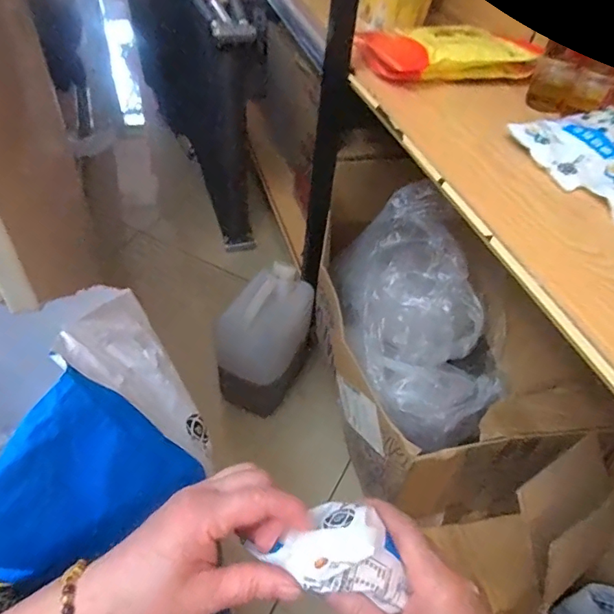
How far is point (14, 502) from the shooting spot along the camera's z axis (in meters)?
0.296

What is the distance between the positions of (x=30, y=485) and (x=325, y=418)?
0.652 m

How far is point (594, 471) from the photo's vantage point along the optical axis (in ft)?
1.581

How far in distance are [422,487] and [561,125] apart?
46.2 centimetres

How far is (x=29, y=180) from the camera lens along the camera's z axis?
798mm

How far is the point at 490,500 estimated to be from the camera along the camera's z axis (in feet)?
2.200

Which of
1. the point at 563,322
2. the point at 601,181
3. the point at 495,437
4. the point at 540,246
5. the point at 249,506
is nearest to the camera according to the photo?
the point at 249,506

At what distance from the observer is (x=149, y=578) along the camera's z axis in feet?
0.817

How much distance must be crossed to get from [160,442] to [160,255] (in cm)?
125.5

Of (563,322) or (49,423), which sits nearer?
(49,423)

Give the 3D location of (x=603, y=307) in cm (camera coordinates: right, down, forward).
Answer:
(23.5, 0.0, 37.6)

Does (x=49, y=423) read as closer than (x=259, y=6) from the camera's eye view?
Yes

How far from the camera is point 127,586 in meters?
0.248

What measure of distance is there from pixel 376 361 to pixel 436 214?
22.9 centimetres

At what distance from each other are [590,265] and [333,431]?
0.603 metres

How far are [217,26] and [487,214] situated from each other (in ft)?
2.392

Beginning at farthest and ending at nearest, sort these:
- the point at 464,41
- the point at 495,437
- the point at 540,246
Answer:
the point at 464,41 > the point at 495,437 > the point at 540,246

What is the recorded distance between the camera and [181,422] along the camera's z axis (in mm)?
468

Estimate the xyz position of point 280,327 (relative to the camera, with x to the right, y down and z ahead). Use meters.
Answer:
(-0.048, 0.037, 0.872)

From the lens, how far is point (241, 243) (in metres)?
1.314

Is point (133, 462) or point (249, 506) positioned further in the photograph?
point (133, 462)

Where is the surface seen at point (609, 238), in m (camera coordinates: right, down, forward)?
(0.273, -0.062, 0.430)

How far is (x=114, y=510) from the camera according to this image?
359 mm
